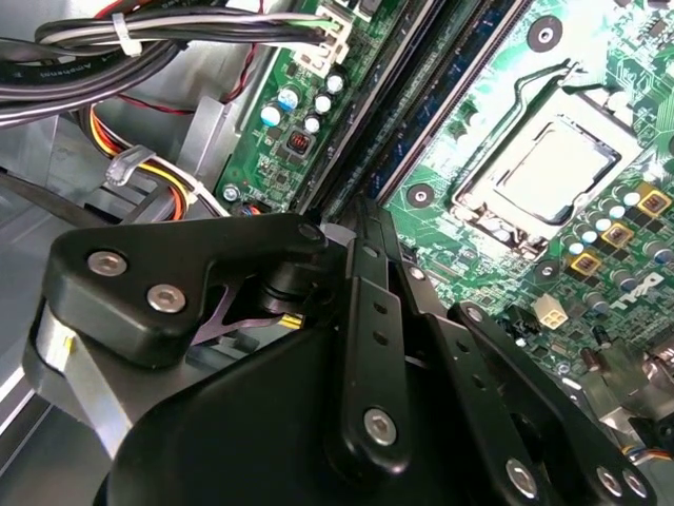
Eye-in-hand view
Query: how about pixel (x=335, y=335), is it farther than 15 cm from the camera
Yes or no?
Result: No.
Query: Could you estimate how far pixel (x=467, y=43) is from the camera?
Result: Roughly 14.4 cm.
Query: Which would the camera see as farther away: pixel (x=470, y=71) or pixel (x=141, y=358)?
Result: Looks like pixel (x=470, y=71).
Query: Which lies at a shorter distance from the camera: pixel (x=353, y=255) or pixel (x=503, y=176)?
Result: Closer: pixel (x=353, y=255)
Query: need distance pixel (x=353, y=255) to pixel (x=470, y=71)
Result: About 8.7 cm.
